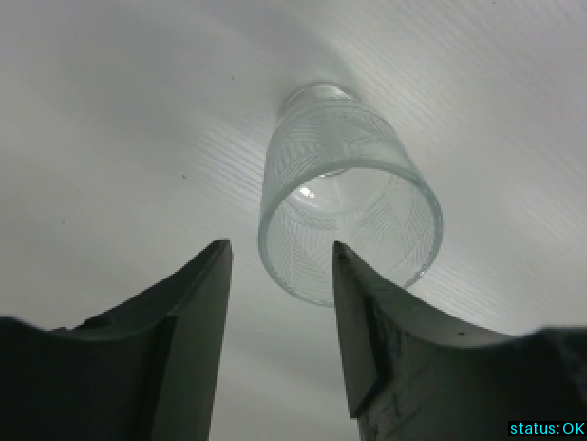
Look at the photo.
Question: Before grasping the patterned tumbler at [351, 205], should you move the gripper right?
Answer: Yes.

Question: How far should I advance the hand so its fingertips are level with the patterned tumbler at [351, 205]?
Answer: Around 8.7 cm.

